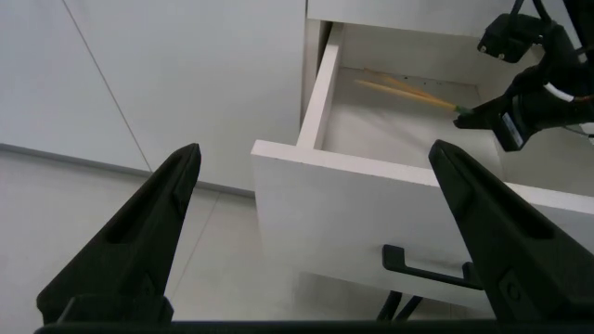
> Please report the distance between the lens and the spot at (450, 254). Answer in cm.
The spot at (450, 254) sits 30.6 centimetres from the camera.
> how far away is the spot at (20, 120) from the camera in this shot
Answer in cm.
Looking through the camera, the spot at (20, 120) is about 75.1 centimetres away.
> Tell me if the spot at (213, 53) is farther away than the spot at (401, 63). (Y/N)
N.
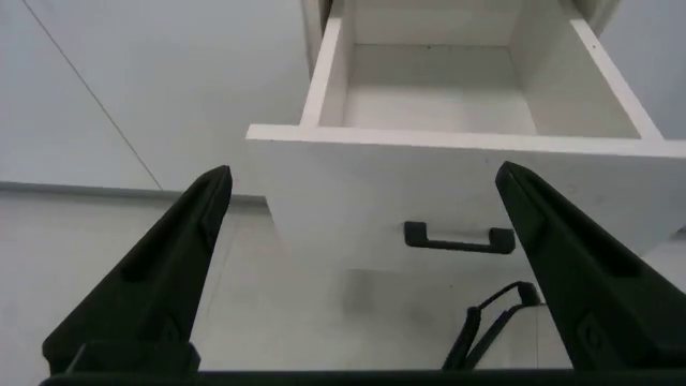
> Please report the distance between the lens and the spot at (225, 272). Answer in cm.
The spot at (225, 272) sits 79.3 centimetres from the camera.
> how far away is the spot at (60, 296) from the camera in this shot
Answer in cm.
Looking through the camera, the spot at (60, 296) is about 80.5 centimetres away.
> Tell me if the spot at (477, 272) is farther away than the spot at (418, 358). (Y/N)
N.
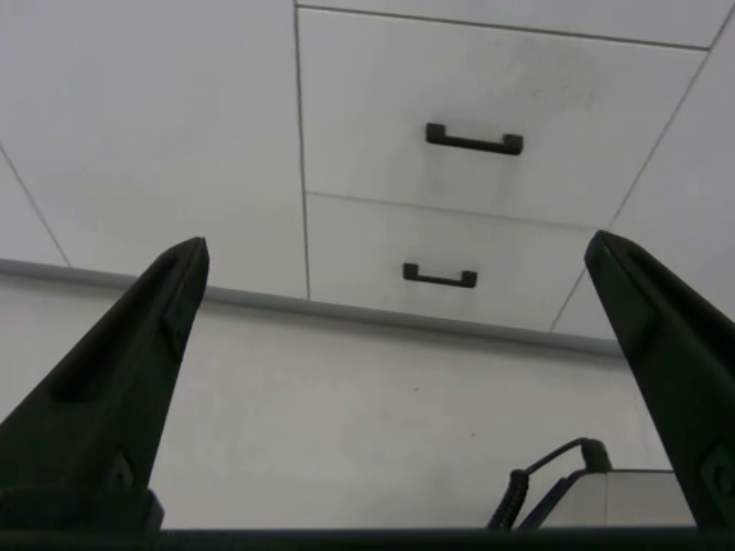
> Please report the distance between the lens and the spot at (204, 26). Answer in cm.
The spot at (204, 26) sits 49.9 centimetres from the camera.
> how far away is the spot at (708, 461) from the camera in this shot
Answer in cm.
Looking through the camera, the spot at (708, 461) is about 8.9 centimetres away.
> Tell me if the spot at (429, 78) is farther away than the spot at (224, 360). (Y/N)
N.
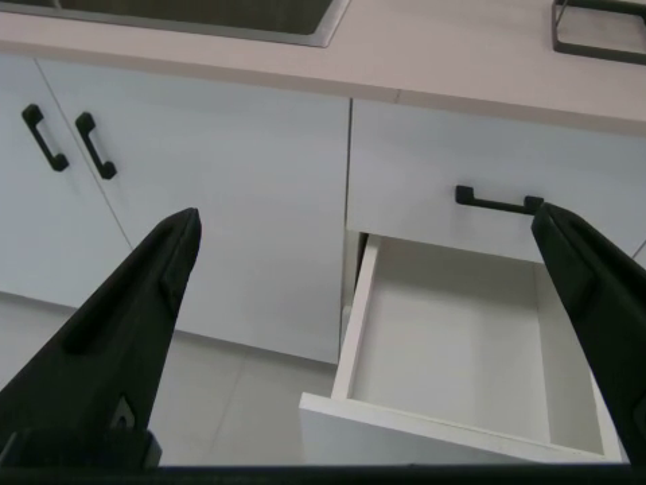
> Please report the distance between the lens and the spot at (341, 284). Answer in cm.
The spot at (341, 284) sits 73.7 centimetres from the camera.
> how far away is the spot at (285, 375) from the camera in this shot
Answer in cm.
Looking through the camera, the spot at (285, 375) is about 103.5 centimetres away.
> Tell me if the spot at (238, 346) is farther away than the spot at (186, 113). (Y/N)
Y.
